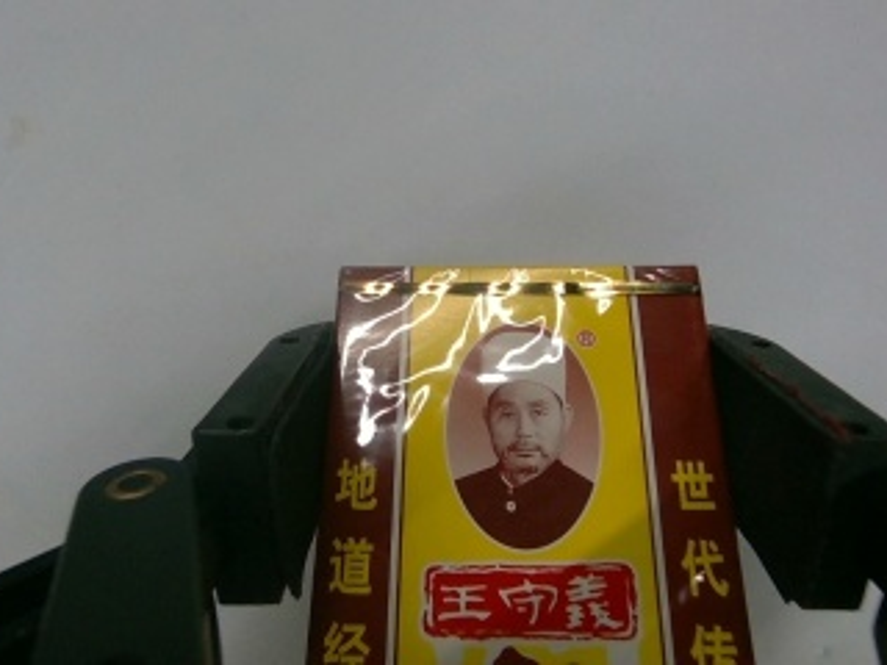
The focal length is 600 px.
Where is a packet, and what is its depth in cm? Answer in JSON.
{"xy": [528, 525], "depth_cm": 7.3}
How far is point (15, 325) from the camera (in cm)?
12.4
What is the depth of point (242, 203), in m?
0.133
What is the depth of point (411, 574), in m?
0.071
